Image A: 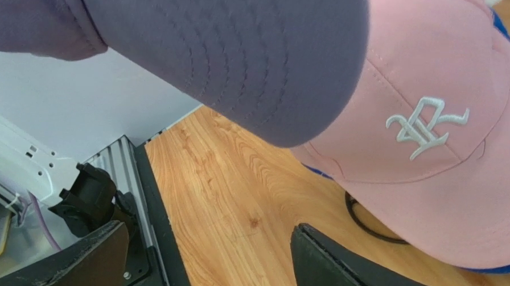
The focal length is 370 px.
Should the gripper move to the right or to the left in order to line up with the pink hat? Right
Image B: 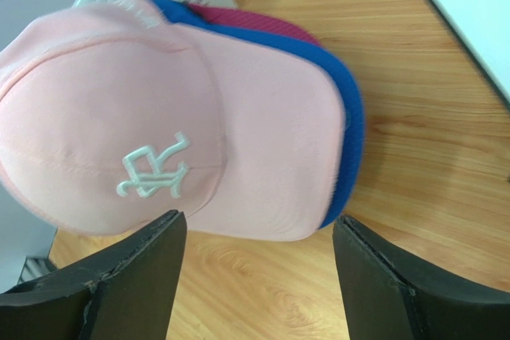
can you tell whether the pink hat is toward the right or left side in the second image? Left
